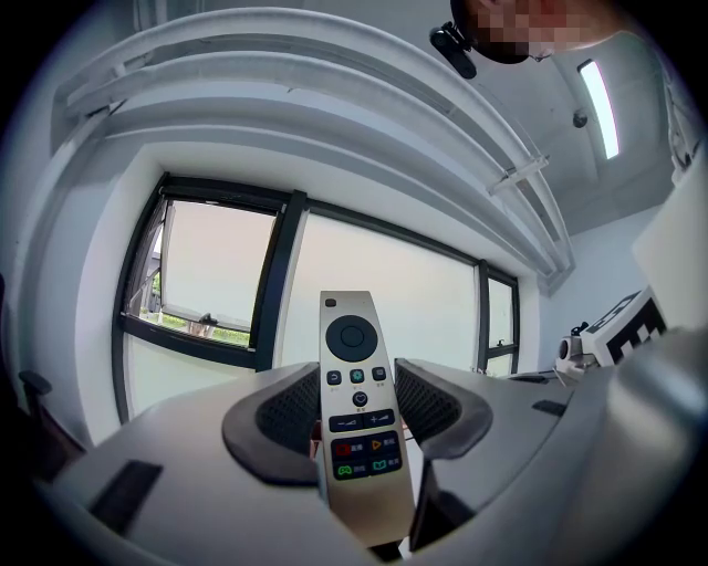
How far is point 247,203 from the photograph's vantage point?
0.760m

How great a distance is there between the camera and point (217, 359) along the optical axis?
59.5 centimetres

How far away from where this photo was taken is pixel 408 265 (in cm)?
112.2

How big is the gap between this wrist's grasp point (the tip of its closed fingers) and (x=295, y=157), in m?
0.827

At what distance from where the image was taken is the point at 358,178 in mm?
715

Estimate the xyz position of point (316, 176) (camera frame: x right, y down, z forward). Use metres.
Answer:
(-0.187, -0.516, 0.721)

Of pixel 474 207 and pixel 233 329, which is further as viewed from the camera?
pixel 474 207

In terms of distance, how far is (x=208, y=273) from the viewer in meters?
0.810

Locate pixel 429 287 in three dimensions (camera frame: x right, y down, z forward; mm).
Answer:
(541, 41, 1157)

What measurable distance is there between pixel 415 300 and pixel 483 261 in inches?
36.34

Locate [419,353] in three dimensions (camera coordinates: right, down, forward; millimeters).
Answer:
(434, 479, 1036)

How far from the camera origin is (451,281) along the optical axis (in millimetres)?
1261

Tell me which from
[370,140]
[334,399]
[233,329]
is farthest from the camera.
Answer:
[233,329]

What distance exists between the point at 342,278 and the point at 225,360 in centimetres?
72.7

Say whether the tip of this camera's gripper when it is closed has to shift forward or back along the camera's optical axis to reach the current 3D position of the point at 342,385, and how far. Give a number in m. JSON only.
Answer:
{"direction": "back", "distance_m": 0.028}

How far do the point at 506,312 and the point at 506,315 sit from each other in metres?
0.039

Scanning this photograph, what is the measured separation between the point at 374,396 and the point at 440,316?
125.9 centimetres

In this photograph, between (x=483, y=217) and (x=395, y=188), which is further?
(x=483, y=217)

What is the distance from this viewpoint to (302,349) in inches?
31.51

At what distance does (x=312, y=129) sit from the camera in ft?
2.143

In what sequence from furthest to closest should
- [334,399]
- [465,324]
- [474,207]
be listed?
[465,324]
[474,207]
[334,399]

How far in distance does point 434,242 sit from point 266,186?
1.195 meters

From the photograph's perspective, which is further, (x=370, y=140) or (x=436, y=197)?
(x=436, y=197)

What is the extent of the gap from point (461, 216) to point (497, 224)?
1.858 ft

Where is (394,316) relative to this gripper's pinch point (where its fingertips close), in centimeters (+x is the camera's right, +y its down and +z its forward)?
(23.4, 16.2, 90.4)

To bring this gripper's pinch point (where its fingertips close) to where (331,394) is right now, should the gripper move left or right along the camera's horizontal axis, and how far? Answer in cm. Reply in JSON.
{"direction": "left", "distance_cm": 2.1}

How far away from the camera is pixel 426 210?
87.2cm
